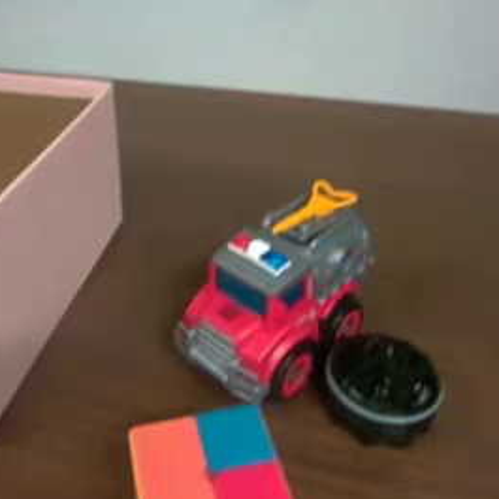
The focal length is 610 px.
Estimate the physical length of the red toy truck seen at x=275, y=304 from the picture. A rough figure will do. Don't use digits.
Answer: One hundred seven millimetres.
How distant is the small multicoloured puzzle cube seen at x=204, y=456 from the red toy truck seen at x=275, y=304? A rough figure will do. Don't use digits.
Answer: Seventy-seven millimetres.
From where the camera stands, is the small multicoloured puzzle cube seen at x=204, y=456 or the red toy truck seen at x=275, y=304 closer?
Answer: The small multicoloured puzzle cube.
